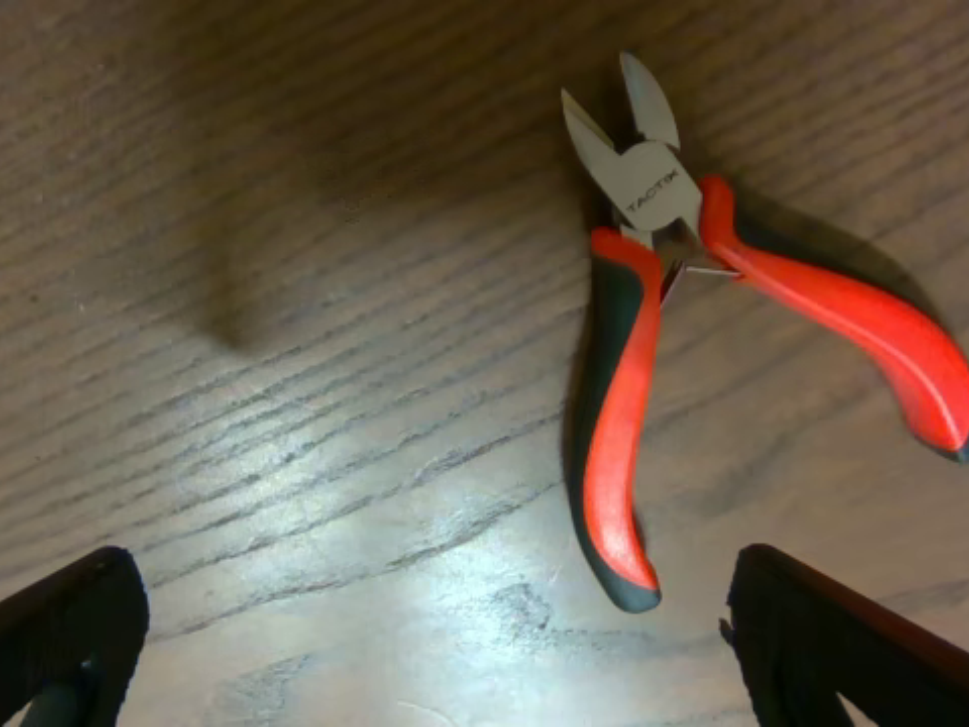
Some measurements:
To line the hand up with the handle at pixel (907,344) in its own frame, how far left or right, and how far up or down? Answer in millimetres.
The gripper should go 89 mm to the right and 24 mm up.
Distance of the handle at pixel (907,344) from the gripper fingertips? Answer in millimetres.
That's about 100 mm.
